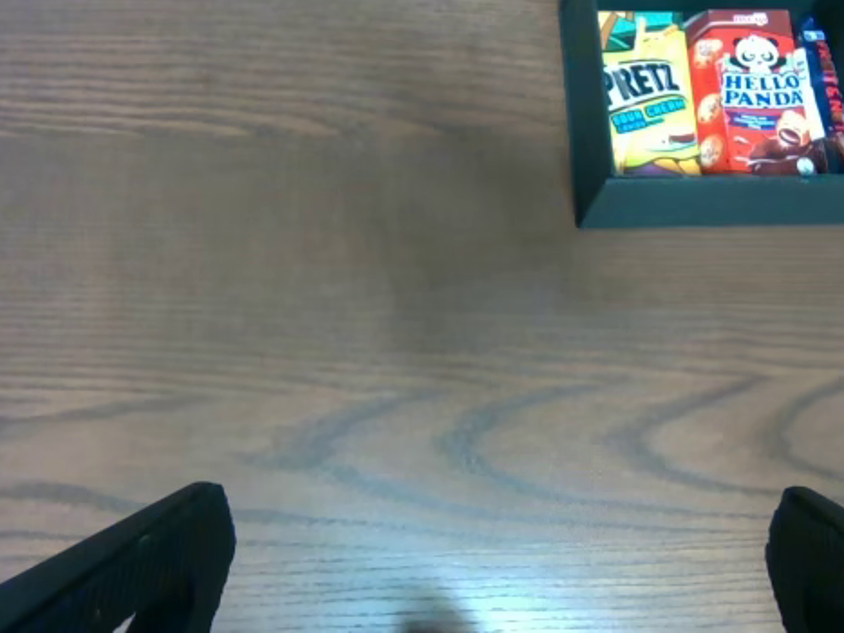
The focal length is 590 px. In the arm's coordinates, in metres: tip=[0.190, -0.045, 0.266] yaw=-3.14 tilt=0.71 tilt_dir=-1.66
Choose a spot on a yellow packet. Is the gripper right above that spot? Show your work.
Yellow packet: at (646, 47)
Spot straight below the gripper: (456, 472)
Offset right in the picture ≈ 0.123 m
Offset up in the picture ≈ 0.284 m
Picture right, in the arm's axes = (cos(yaw), sin(yaw)) = (cos(-3.14), sin(-3.14)) = (-1.000, -0.002)
Picture up, in the arm's axes = (-sin(yaw), cos(yaw)) = (0.002, -1.000)
Move = offset right * picture right + offset up * picture up = 0.123 * (-1.000, -0.002) + 0.284 * (0.002, -1.000) = (-0.122, -0.284) m
Goal = tip + move = (0.190, -0.045) + (-0.122, -0.284) = (0.068, -0.329) m
Distance to move = sqrt((-0.122)^2 + (-0.284)^2) = 0.309 m
Lined up (within 0.02 m)? 0.309 >= 0.02, so no
